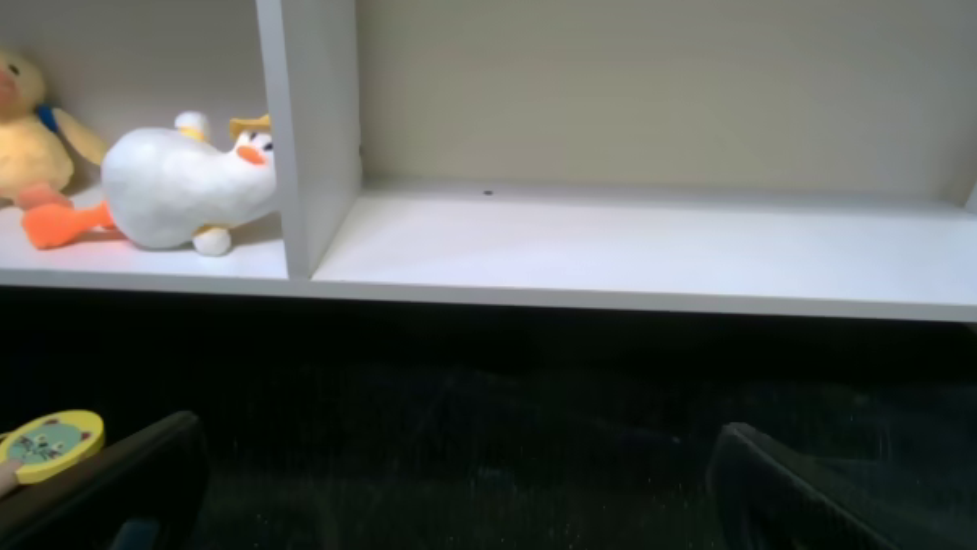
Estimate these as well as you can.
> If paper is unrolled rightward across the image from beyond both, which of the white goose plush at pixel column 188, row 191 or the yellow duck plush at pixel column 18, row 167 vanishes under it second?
the white goose plush
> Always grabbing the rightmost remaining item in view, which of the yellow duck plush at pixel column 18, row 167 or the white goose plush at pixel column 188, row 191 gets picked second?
the yellow duck plush
